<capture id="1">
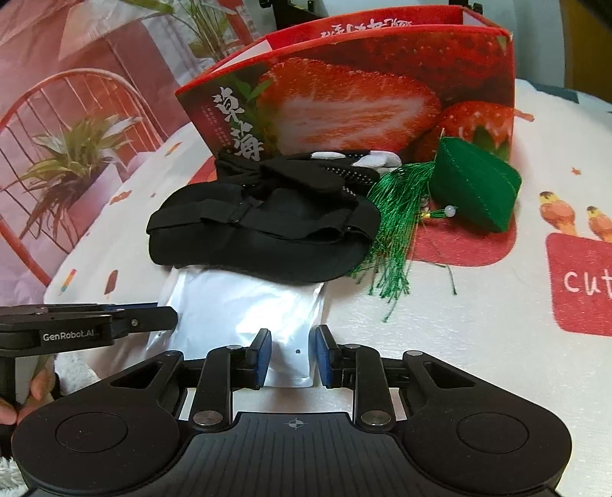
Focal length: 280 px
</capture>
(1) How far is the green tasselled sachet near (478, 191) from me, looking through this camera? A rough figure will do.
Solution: 15 cm
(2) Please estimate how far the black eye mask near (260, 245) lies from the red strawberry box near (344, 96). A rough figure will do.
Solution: 13 cm
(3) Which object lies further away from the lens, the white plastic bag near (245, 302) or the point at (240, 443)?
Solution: The white plastic bag near (245, 302)
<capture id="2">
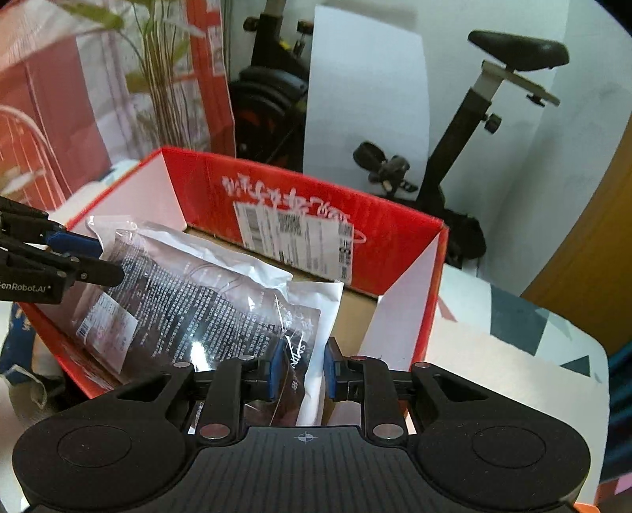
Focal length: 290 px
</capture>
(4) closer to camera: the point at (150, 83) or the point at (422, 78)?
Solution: The point at (150, 83)
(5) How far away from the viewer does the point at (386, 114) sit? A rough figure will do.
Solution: 66 cm
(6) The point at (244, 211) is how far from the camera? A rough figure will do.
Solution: 30 cm
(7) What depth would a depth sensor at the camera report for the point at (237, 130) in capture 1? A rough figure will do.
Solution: 26 cm
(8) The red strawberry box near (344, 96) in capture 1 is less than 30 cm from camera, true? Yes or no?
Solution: Yes
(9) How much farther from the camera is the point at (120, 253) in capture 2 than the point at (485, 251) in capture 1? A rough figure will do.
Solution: 6 cm
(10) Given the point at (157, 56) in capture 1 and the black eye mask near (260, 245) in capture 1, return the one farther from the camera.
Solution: The point at (157, 56) in capture 1
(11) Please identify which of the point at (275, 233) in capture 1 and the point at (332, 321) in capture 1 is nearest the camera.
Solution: The point at (332, 321) in capture 1
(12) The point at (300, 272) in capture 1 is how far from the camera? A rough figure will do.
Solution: 18 cm
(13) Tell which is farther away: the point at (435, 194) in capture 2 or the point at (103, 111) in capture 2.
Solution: The point at (435, 194) in capture 2
